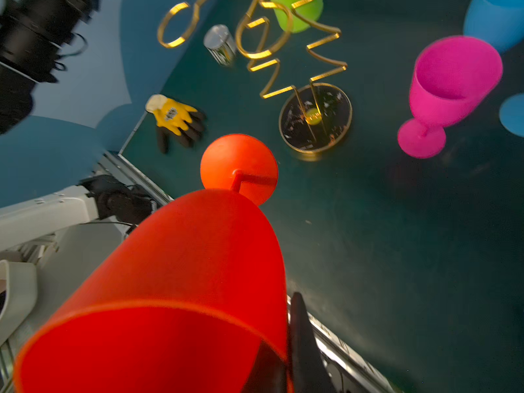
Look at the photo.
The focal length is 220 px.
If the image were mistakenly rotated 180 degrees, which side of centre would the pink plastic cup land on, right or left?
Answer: left
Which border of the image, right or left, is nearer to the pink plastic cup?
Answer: right
